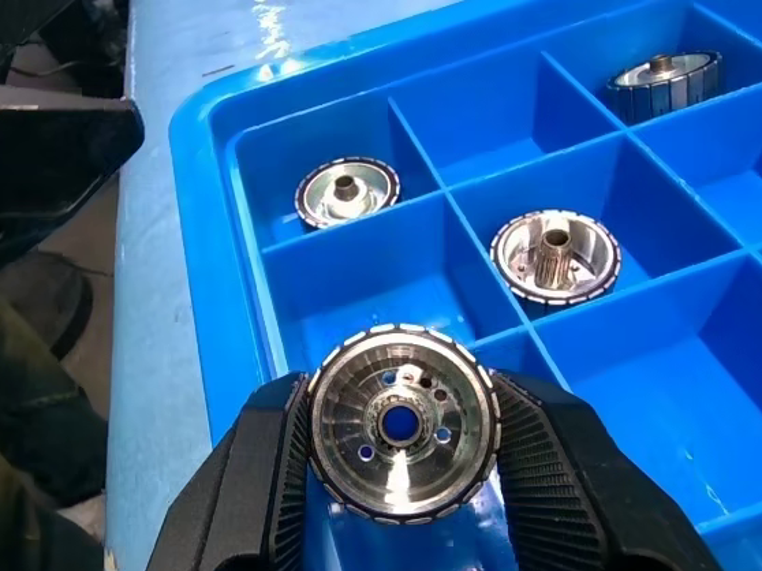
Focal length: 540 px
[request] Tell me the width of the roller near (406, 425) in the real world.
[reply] about 3.3cm
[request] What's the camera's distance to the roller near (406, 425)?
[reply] about 9.8cm
